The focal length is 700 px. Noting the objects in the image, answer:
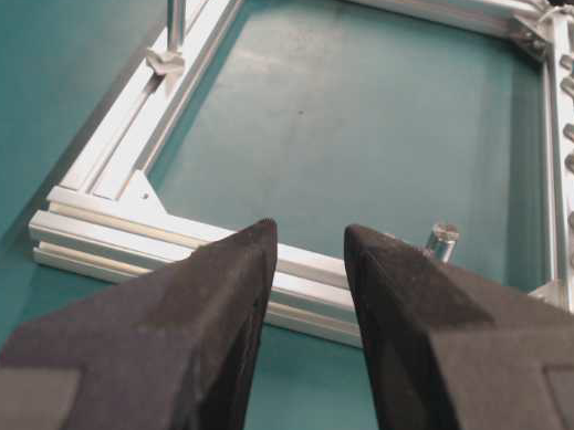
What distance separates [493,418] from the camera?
2.60 inches

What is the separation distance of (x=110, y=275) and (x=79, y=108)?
140mm

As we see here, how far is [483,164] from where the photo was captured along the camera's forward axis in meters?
0.466

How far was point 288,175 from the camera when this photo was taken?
0.435m

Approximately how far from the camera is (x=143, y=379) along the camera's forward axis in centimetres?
7.2

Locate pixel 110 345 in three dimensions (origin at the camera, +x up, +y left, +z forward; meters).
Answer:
(-0.014, 0.019, 0.077)

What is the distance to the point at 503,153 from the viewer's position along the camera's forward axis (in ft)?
1.565

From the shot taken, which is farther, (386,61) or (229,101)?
(386,61)

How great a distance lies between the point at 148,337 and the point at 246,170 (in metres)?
0.357

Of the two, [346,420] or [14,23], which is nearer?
[346,420]

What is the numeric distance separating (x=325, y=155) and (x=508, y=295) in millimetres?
364

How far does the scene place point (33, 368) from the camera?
0.074 m

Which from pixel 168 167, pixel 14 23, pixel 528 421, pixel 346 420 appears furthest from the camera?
pixel 14 23

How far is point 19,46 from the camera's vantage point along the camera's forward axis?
0.486 meters

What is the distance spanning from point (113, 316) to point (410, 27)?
529 mm

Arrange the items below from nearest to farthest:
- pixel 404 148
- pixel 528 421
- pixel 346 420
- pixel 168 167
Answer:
pixel 528 421 < pixel 346 420 < pixel 168 167 < pixel 404 148

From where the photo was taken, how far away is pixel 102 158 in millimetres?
393

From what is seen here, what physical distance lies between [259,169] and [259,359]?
135mm

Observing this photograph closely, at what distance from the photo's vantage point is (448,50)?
0.556m

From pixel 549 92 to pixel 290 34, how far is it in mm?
197

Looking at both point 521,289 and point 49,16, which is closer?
point 521,289

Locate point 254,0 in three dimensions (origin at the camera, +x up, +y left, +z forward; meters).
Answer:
(0.174, 0.026, 0.569)

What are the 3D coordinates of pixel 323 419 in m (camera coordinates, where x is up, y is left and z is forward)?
(-0.095, -0.017, 0.327)
